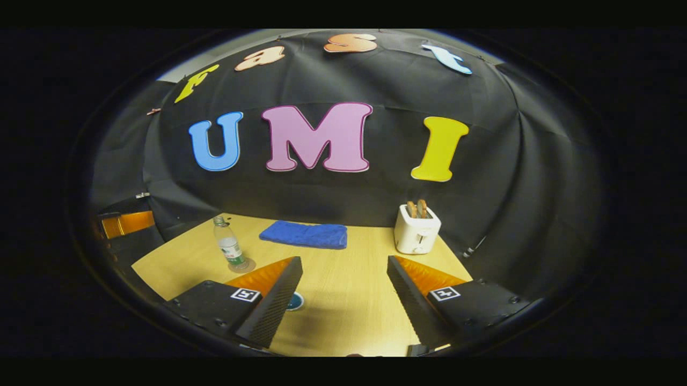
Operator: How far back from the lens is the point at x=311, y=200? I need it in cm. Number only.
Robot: 63.4
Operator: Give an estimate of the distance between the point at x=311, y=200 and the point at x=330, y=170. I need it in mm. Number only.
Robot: 163
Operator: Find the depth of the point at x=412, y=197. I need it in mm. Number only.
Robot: 591
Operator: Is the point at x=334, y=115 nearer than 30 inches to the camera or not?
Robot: yes
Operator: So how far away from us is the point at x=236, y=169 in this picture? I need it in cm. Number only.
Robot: 56.0
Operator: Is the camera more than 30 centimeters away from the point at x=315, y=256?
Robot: yes
